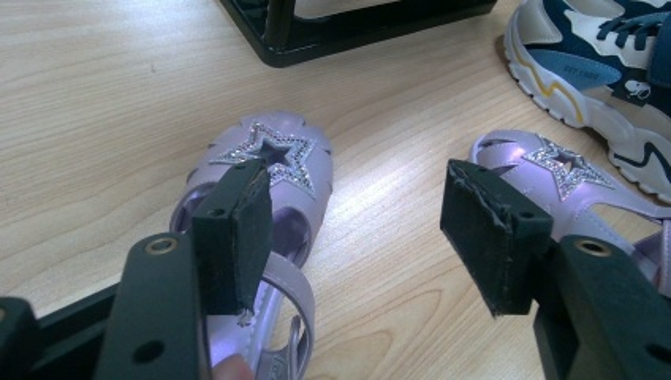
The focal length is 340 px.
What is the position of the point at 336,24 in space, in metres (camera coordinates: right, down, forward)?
(0.001, -0.129, 0.266)

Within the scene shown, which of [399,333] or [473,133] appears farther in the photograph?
[473,133]

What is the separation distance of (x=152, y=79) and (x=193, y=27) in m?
0.056

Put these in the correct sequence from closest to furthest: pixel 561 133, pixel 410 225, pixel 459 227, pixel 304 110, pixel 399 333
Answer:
pixel 459 227, pixel 399 333, pixel 410 225, pixel 304 110, pixel 561 133

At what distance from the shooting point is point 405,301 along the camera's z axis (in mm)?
186

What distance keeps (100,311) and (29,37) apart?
226mm

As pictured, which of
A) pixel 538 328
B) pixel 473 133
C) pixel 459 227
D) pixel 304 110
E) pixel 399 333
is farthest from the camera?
pixel 473 133

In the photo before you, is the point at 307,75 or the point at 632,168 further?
the point at 632,168

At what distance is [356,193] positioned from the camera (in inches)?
8.30

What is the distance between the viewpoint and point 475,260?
0.092 metres

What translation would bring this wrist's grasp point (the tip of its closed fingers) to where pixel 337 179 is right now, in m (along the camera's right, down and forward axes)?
(-0.003, -0.002, 0.104)

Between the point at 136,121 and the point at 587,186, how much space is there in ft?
0.881

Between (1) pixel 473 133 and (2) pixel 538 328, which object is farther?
(1) pixel 473 133

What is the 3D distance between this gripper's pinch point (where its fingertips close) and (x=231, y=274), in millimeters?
48

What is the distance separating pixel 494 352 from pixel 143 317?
0.619 ft

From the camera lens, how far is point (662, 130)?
10.01 inches

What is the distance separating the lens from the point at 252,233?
0.281ft

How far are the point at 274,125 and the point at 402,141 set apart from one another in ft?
0.347

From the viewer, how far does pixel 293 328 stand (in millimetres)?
112

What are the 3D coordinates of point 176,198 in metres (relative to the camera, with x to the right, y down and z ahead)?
(-0.084, 0.005, 0.182)

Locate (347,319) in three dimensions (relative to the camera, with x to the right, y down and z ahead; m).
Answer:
(0.006, 0.066, 0.174)

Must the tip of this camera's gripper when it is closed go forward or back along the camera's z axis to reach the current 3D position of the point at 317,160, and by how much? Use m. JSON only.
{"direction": "forward", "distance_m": 0.060}

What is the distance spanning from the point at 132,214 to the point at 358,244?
0.120 metres

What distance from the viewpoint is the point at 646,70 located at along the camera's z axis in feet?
0.810

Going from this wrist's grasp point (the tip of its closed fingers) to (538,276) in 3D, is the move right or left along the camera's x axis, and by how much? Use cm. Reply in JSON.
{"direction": "right", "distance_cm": 4.1}

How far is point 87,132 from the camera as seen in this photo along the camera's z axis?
187 millimetres

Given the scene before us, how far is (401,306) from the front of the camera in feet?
0.606
